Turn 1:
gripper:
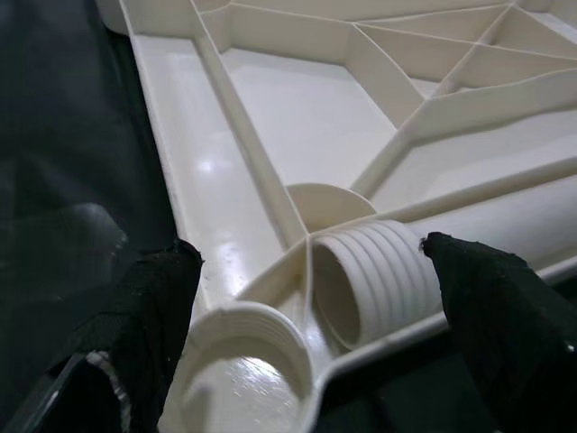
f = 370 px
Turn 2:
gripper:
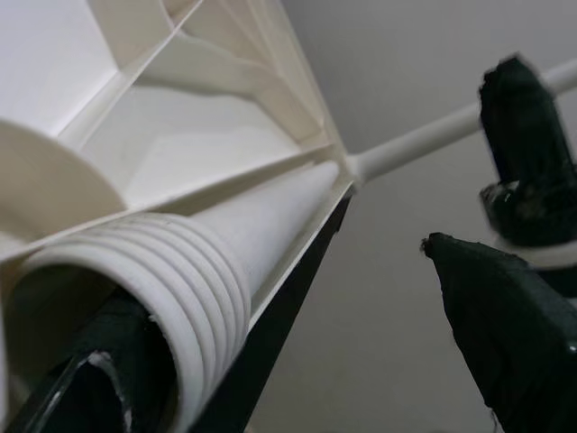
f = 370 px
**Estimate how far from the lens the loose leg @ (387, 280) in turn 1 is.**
5 inches.

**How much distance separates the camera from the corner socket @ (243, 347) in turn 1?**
6 inches.

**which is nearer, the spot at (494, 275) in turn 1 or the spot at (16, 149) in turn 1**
The spot at (494, 275) in turn 1.

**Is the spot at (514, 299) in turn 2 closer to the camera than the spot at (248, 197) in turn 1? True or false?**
True.

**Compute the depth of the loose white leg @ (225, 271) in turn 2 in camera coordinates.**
3 inches.

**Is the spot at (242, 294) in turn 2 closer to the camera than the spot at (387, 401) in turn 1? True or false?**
True.

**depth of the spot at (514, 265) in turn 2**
3 inches.

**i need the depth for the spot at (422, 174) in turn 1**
9 inches.

